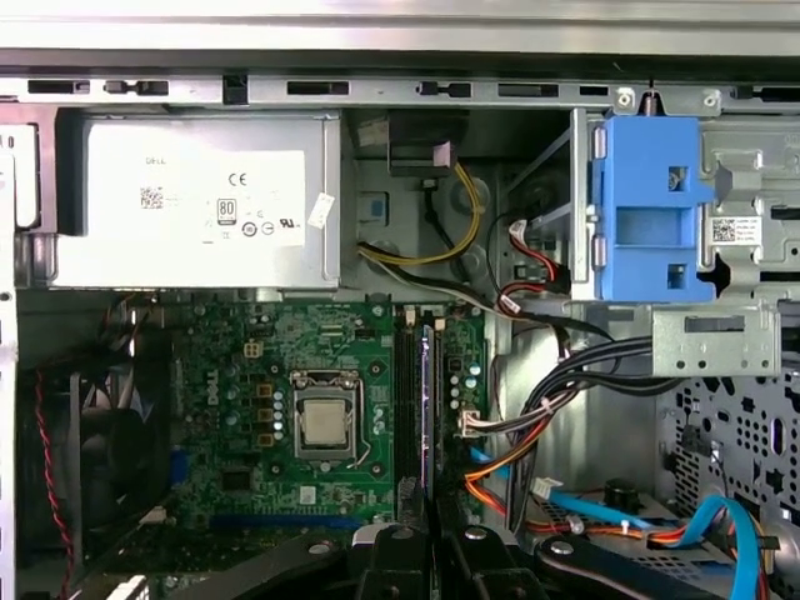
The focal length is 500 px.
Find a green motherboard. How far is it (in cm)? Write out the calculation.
Pixel: (290, 388)
Endpoints: (329, 303), (329, 523)
Size in pixels = 523 - 303 = 220 px
Actual size ≈ 16.3 cm
Depth = focal length · actual size / size in pixels = 500 · 16.3 / 220 = 37.0 cm
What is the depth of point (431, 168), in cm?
22.8
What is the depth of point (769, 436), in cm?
28.3
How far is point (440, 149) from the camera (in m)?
0.23
